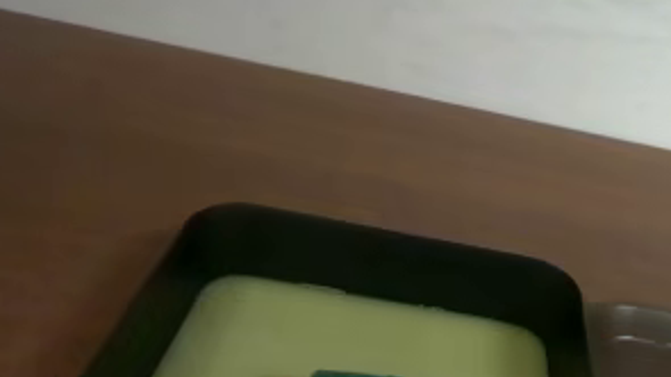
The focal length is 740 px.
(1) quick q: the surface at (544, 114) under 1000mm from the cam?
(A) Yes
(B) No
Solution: A
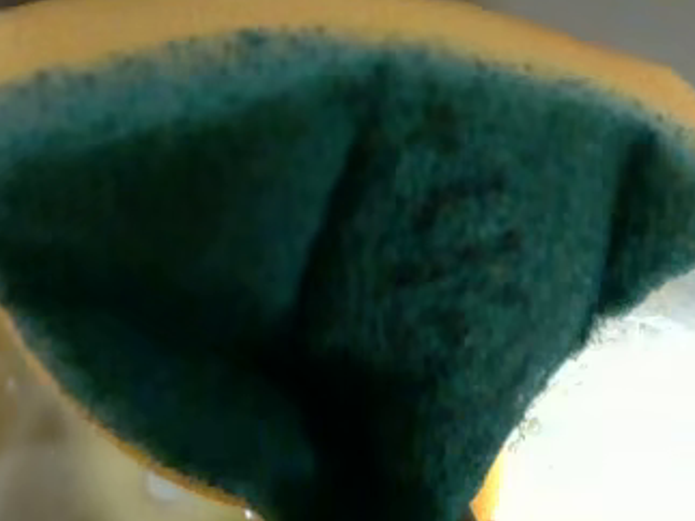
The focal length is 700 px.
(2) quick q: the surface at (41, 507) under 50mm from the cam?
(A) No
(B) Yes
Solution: A
